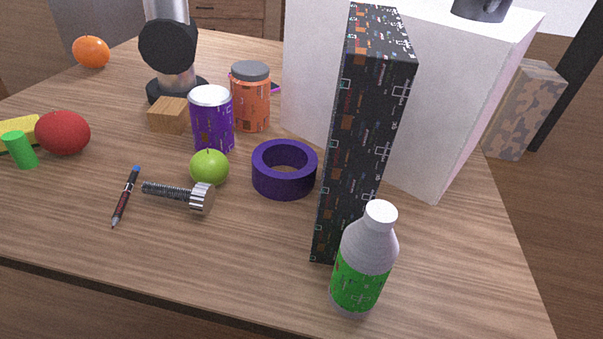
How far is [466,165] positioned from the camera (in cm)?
63.9

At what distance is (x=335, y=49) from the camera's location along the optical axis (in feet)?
1.706

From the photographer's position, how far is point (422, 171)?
0.521 meters

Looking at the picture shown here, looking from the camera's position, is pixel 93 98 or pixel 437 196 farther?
pixel 93 98

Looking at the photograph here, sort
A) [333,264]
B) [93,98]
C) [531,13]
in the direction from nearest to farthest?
1. [333,264]
2. [531,13]
3. [93,98]

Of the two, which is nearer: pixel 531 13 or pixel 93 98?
pixel 531 13

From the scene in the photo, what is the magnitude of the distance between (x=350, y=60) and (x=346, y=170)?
0.113 metres

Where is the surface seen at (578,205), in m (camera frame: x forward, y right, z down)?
(1.553, 1.341, 0.174)

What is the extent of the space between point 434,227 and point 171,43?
57.3cm

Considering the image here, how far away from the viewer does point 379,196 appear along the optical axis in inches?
21.52

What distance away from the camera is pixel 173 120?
609 millimetres

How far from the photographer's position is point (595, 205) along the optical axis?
1.565 metres

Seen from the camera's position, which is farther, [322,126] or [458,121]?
[322,126]

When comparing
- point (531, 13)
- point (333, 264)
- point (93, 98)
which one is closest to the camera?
point (333, 264)

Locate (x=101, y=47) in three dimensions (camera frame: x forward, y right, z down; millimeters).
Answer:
(793, -495, -302)

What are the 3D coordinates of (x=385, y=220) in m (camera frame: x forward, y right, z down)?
(0.293, 0.077, 0.047)

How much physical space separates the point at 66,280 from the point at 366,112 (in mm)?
418

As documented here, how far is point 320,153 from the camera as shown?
0.628 meters

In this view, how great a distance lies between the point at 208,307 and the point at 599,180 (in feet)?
7.198

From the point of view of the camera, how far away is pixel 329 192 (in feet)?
1.144

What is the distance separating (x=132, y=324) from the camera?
946 mm

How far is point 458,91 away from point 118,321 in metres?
1.068

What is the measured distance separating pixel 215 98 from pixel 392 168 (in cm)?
32.3
